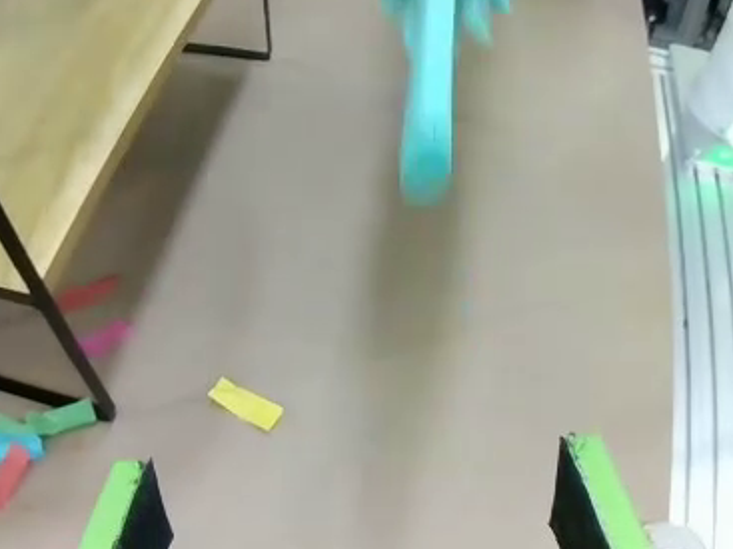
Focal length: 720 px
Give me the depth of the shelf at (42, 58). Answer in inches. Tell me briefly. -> Its depth is about 17.9 inches.
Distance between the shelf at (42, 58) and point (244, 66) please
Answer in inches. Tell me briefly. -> The distance is about 10.5 inches.
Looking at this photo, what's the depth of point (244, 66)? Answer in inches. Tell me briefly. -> 27.3 inches from the camera.
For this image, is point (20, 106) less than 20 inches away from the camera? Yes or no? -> Yes.
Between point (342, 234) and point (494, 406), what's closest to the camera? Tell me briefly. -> Point (494, 406) sits closer.
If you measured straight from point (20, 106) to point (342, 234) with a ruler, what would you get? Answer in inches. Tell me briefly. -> Roughly 10.5 inches.
